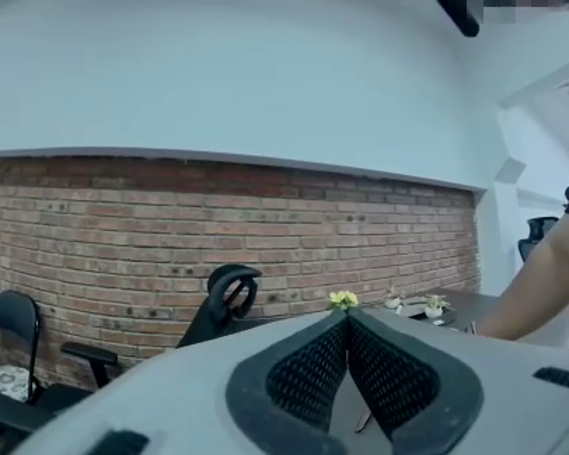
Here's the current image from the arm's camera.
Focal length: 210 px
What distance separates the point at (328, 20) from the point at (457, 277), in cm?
Around 187.6 centimetres
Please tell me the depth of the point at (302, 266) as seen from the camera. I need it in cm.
Around 94.6 centimetres
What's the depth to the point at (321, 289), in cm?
Around 95.5 centimetres
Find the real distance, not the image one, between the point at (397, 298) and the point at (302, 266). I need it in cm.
Around 42.8 centimetres
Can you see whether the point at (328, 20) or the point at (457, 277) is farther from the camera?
The point at (457, 277)
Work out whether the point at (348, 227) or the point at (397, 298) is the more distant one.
The point at (348, 227)
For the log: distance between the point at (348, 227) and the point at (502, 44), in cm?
Around 196.5 centimetres
